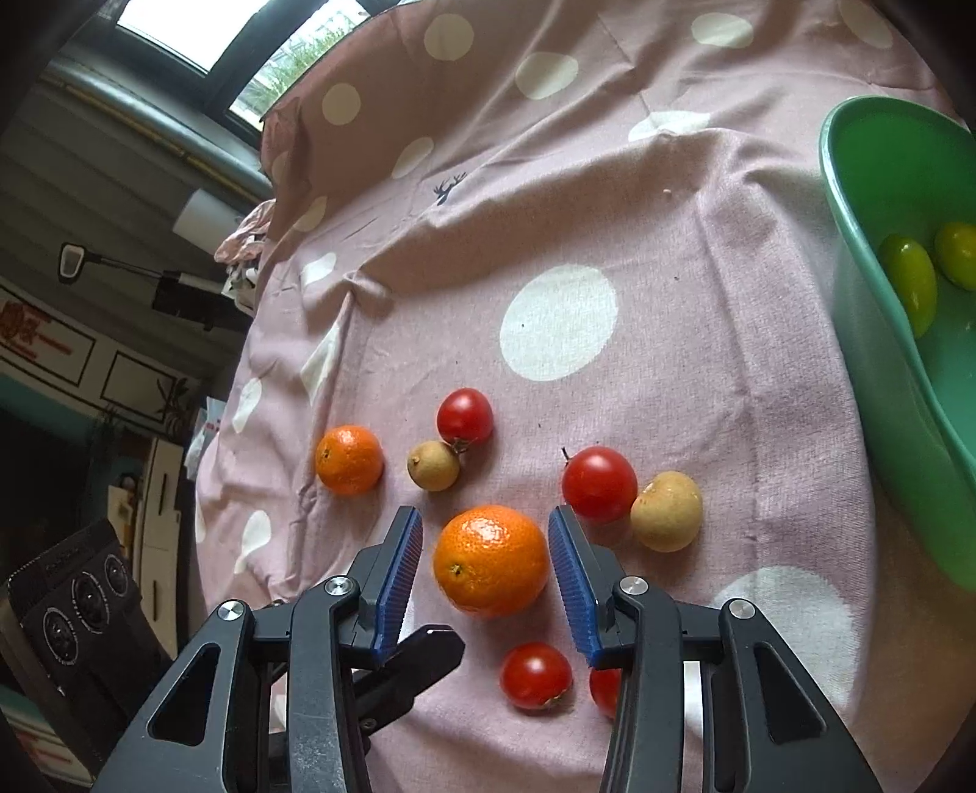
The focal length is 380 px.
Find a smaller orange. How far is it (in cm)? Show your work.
Location: (347, 452)
Edges: (349, 425), (349, 495)
Span in pixels = 495 - 425 = 70 px
True span ~ 4.1 cm
Depth = focal length * true span / span in pixels = 380 * 4.1 / 70 = 22.3 cm
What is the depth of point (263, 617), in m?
0.068
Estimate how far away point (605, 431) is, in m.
0.156
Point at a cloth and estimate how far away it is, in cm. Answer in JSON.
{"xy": [567, 210], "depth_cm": 19.1}
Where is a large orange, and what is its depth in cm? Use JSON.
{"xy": [489, 554], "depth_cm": 12.4}
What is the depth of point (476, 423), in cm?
17.7
